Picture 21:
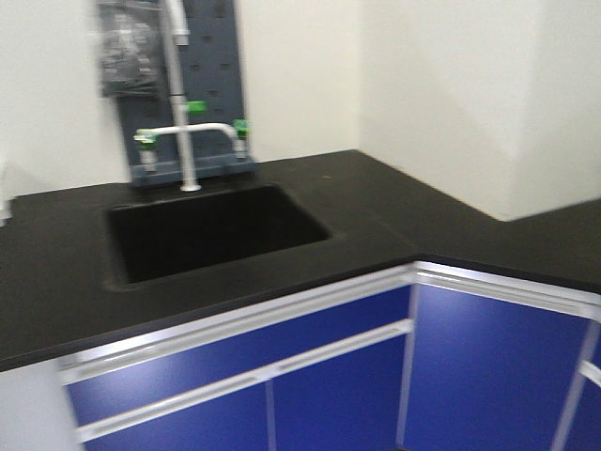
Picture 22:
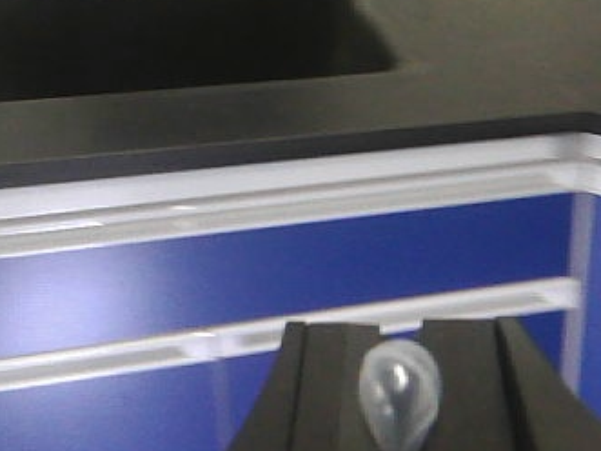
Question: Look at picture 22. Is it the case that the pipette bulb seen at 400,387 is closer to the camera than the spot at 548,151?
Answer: yes

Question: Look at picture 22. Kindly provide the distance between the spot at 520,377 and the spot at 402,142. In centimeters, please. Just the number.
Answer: 73.2

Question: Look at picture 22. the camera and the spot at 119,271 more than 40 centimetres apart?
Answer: yes

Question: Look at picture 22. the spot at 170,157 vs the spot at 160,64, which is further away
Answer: spot at 160,64

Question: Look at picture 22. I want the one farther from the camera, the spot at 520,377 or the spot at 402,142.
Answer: spot at 402,142

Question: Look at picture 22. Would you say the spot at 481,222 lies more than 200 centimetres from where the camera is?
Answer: no

